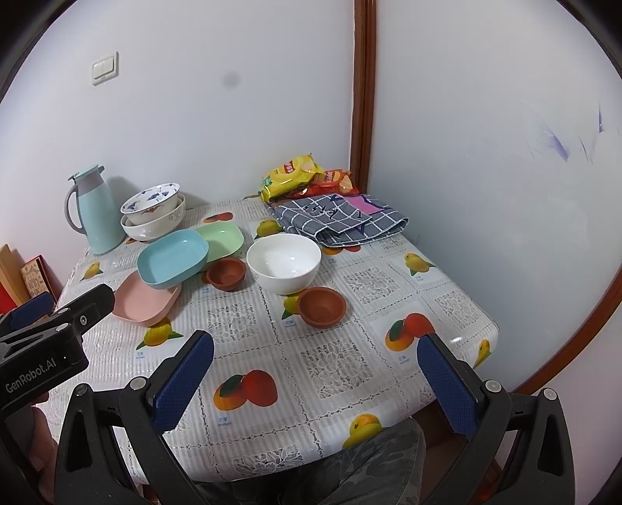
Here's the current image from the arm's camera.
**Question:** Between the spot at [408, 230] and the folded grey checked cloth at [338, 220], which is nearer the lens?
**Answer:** The folded grey checked cloth at [338, 220].

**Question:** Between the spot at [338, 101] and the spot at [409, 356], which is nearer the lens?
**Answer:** The spot at [409, 356].

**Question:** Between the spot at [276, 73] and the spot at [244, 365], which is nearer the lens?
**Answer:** The spot at [244, 365].

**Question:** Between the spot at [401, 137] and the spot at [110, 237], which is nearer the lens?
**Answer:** The spot at [110, 237].

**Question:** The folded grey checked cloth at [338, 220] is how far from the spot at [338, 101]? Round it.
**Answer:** Around 18 in.

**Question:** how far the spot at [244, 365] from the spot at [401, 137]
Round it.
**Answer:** Around 27 in.

